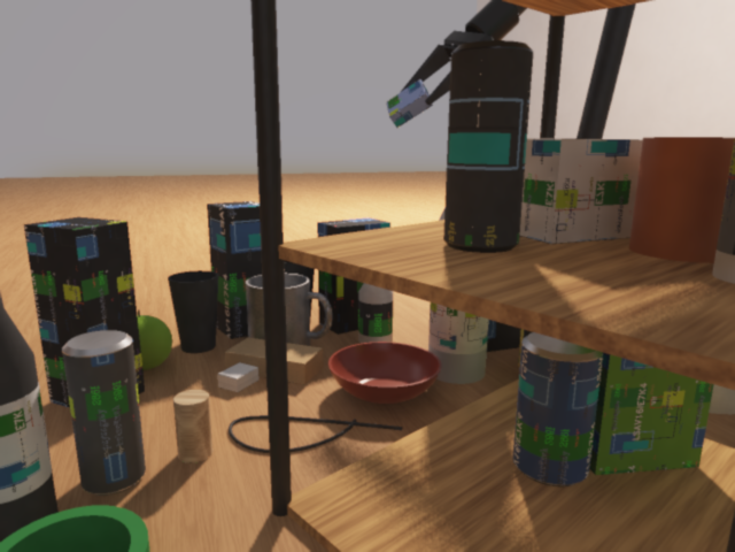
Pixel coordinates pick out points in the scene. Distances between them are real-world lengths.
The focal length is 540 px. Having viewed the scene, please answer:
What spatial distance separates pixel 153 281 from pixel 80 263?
2.080 ft

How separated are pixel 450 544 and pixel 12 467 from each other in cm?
32.5

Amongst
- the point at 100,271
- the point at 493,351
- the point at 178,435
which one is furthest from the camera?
the point at 493,351

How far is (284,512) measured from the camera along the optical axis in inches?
17.29

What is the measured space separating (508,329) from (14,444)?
61.1cm

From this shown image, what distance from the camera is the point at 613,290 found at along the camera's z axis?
27.6 centimetres

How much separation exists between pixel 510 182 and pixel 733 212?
0.124 metres

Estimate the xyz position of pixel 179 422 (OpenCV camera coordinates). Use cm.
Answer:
(-17.5, 13.6, 50.2)

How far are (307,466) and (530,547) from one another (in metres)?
0.210

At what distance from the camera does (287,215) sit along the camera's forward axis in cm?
220.1

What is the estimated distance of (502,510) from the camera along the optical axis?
43.5 cm

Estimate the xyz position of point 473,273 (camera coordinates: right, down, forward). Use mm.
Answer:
(61, -2, 310)

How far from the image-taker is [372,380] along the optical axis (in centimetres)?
68.2

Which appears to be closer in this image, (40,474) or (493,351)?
(40,474)

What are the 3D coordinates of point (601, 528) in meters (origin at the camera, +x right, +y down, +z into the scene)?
(0.180, 0.194, 0.415)

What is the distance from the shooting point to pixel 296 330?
75.7 cm

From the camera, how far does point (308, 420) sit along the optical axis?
1.924ft

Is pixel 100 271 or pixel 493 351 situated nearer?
pixel 100 271

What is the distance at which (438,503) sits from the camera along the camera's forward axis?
443mm

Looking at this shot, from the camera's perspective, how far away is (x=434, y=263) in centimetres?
33.2

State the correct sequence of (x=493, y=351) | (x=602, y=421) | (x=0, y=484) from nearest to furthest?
(x=0, y=484)
(x=602, y=421)
(x=493, y=351)

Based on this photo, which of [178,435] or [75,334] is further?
[75,334]

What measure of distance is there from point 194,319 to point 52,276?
0.696ft
